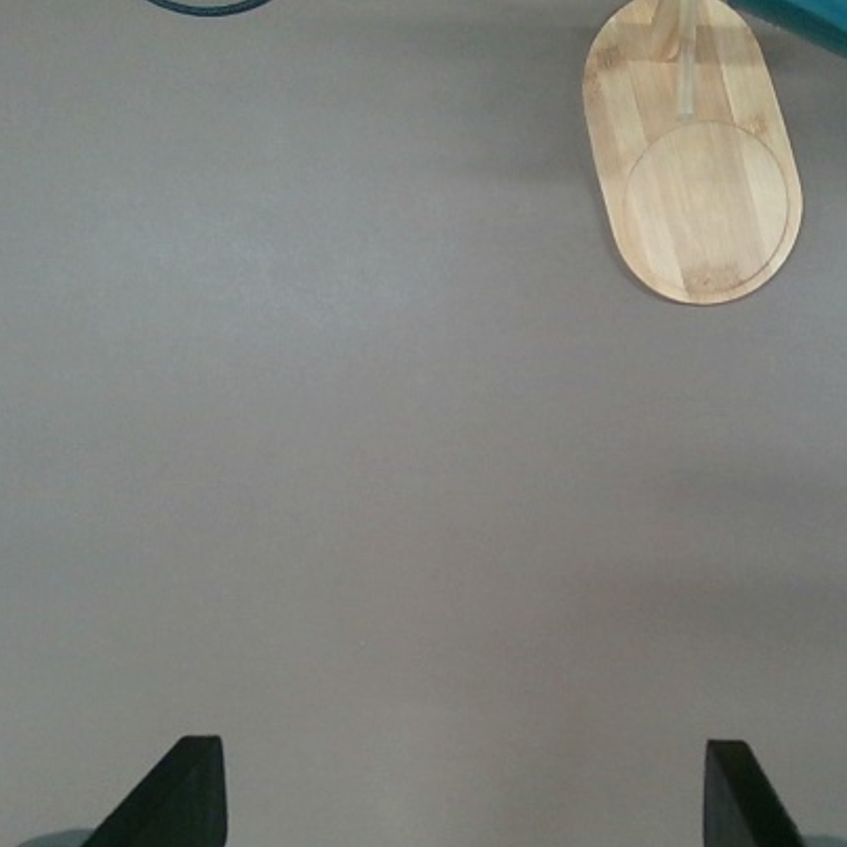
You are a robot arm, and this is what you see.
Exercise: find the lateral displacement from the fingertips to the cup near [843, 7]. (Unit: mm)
151 millimetres right.
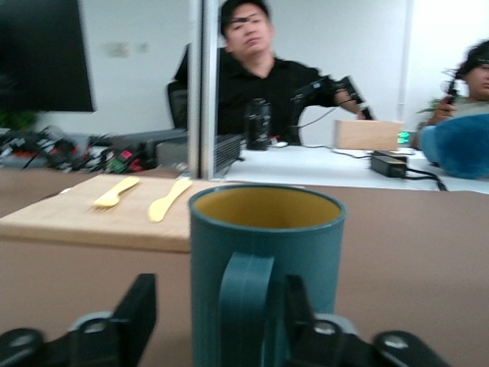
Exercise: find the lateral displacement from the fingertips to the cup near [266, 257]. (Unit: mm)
20 millimetres right.
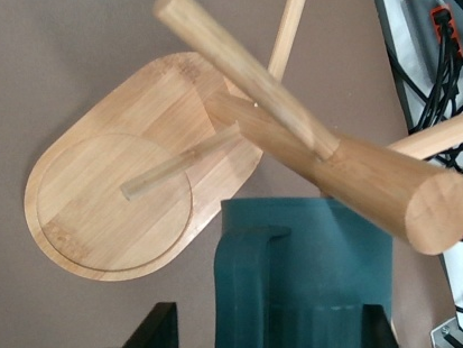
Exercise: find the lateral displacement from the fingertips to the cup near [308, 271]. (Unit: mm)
15 millimetres right.
